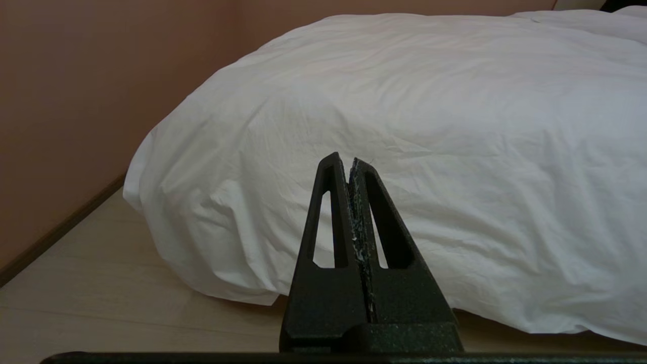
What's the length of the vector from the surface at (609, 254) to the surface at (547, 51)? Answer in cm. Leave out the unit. 69
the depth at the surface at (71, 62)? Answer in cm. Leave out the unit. 116
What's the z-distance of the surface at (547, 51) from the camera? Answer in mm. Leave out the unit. 965
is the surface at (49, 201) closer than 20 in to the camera No.
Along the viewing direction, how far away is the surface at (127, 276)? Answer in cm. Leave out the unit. 100
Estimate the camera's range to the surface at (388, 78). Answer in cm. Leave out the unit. 69
